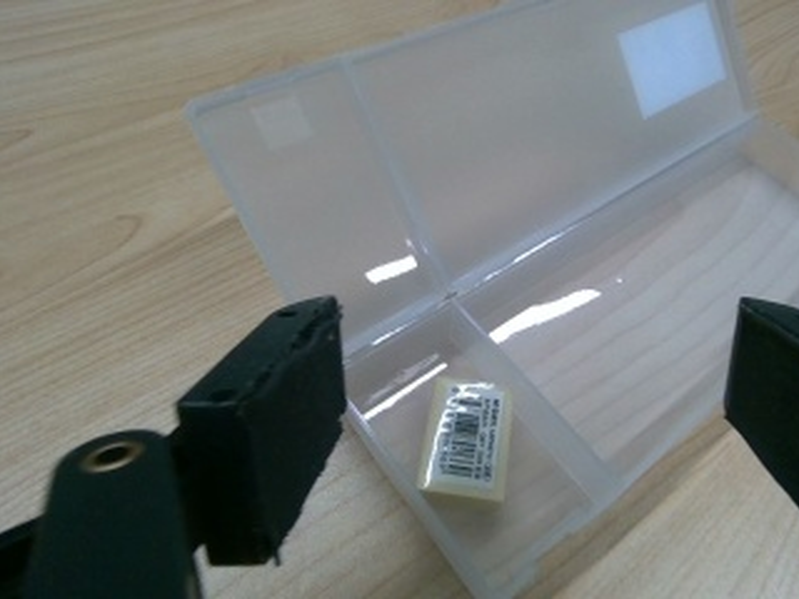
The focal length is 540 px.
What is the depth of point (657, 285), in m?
0.201
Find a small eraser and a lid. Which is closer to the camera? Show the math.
Small eraser: at (463, 443), depth ≈ 14.7 cm
Lid: at (490, 138), depth ≈ 16.7 cm
Comparison: 14.7 < 16.7
Closer to the camera: small eraser
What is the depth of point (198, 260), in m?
0.182
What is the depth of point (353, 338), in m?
0.149
